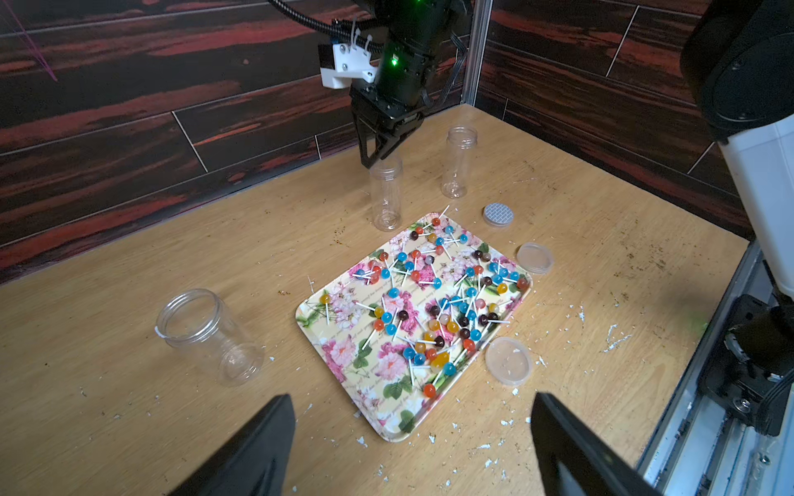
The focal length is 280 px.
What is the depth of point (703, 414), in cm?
32.2
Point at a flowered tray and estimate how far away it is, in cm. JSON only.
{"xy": [370, 370], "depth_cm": 34.1}
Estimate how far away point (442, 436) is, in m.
0.30
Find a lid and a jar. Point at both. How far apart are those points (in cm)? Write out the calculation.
Lid: at (508, 360), depth: about 35.3 cm
Jar: at (197, 326), depth: about 27.4 cm
Offset in the image plane: about 34.2 cm
Depth offset = 35.3 - 27.4 = 7.9 cm
Distance = sqrt(offset in the image plane^2 + depth offset^2) = sqrt(34.2^2 + 7.9^2) = 35.1 cm
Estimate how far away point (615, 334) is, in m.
0.38
